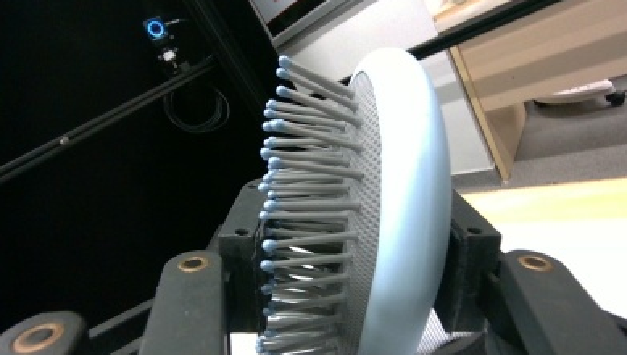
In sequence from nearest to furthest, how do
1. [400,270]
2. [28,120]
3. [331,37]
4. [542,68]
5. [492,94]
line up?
[400,270]
[28,120]
[542,68]
[492,94]
[331,37]

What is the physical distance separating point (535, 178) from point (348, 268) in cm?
157.4

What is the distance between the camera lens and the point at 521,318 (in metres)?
0.061

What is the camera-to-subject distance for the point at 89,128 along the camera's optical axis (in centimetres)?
115.9

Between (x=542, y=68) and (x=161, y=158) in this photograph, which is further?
(x=161, y=158)

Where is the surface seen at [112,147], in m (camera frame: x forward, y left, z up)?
(1.259, 0.727, 0.108)

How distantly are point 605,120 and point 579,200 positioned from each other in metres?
1.447

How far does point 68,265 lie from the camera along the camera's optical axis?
115.8 cm

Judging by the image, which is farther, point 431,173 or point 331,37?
point 331,37

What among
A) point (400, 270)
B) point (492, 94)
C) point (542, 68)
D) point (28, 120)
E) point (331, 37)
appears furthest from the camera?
point (331, 37)

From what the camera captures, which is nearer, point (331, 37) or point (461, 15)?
point (461, 15)

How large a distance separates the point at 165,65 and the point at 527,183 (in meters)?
1.521

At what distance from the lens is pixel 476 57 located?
126.3 cm

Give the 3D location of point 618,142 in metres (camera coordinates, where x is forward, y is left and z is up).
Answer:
(1.311, -1.146, 0.131)

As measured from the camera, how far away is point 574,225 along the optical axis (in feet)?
1.079

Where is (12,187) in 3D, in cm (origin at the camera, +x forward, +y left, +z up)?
(104.9, 91.1, -3.1)

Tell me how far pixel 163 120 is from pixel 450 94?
1139mm

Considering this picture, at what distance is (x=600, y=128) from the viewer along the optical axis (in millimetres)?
1429

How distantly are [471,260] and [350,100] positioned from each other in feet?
0.155

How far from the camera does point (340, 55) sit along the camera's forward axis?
1.514 m

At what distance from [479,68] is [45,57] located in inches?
58.59

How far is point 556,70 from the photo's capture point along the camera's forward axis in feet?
3.822

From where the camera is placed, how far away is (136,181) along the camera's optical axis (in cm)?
131.5
